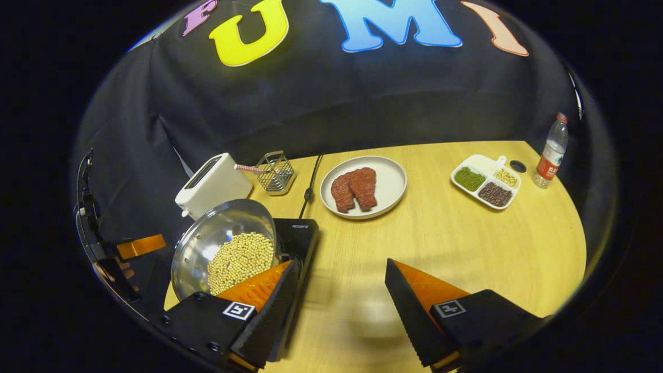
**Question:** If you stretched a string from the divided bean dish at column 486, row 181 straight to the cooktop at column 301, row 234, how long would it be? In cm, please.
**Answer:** ~42.0 cm.

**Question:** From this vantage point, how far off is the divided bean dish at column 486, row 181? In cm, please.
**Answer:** ~30.2 cm.

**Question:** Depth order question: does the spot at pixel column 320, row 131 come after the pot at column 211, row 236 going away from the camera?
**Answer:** Yes.

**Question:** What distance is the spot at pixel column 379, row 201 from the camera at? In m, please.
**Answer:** ~0.395 m.

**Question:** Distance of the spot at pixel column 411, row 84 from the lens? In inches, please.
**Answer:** ~15.9 in.

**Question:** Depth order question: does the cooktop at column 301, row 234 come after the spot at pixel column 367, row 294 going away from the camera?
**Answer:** Yes.

